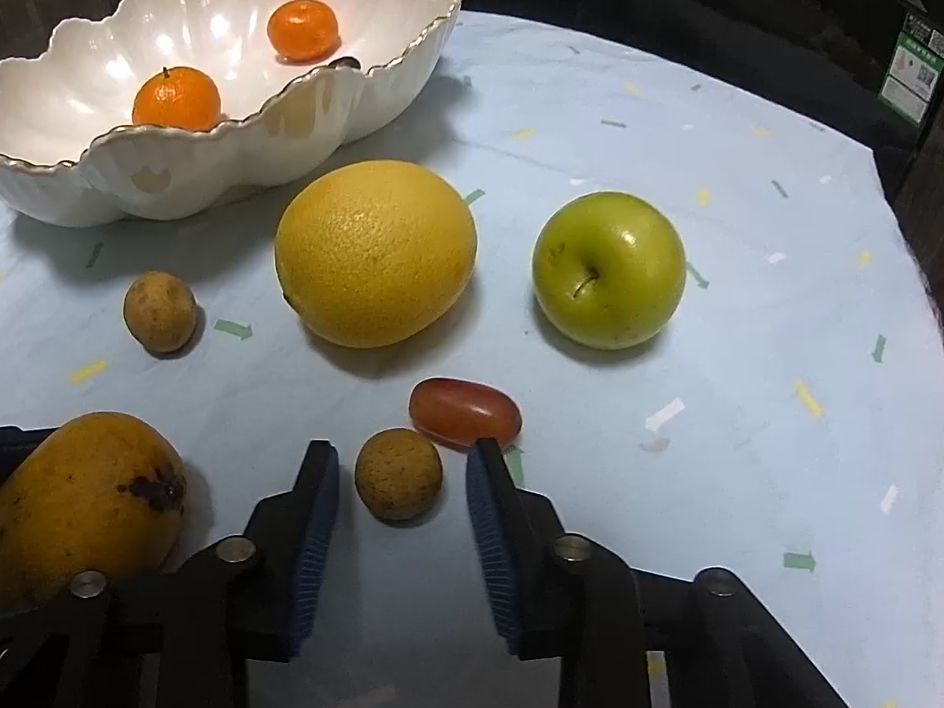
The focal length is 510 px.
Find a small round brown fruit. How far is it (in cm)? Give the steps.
Location: (400, 472)
Edges: (398, 428), (398, 520)
Span in pixels = 520 − 428 = 92 px
True span ≈ 2.2 cm
Depth = focal length × true span ÷ span in pixels = 510 × 2.2 ÷ 92 = 12.2 cm
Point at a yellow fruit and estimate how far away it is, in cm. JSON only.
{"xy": [377, 240], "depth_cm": 12.5}
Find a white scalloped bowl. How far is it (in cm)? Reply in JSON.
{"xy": [51, 144], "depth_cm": 23.4}
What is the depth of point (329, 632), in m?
0.10
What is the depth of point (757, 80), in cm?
32.6
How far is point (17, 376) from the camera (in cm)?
15.1
